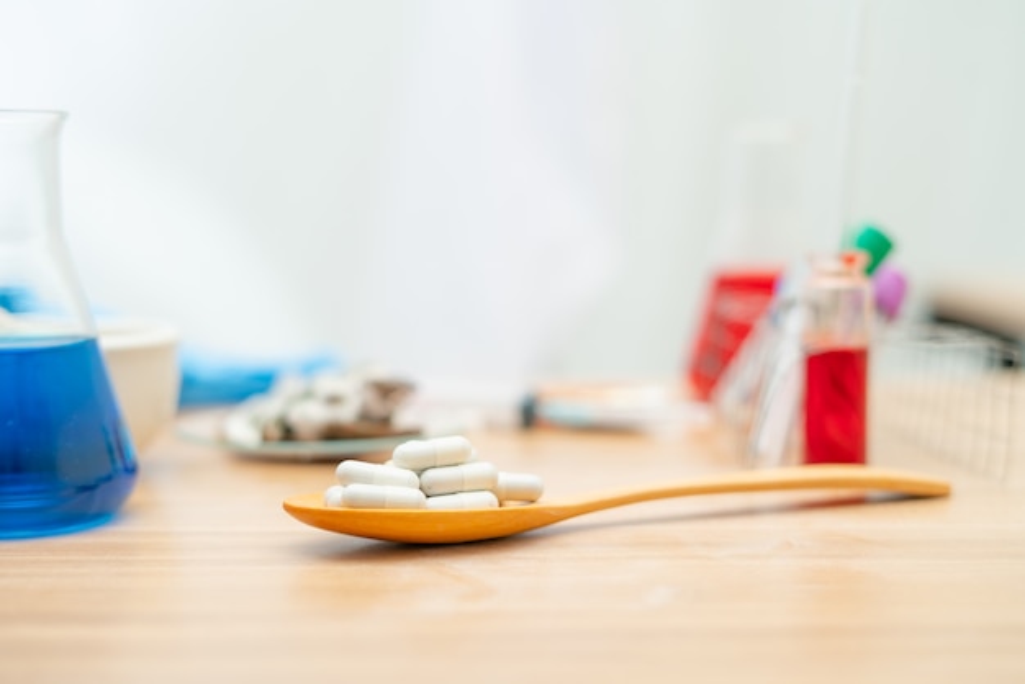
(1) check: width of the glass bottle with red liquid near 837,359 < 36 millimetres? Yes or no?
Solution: Yes.
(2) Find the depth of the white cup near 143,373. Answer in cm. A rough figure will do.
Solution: 59 centimetres.
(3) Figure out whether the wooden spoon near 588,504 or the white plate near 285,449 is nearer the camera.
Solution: The wooden spoon.
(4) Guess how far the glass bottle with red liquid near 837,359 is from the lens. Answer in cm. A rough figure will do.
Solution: 58 centimetres.
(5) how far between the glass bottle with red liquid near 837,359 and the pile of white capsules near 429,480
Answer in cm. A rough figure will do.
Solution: 15 centimetres.
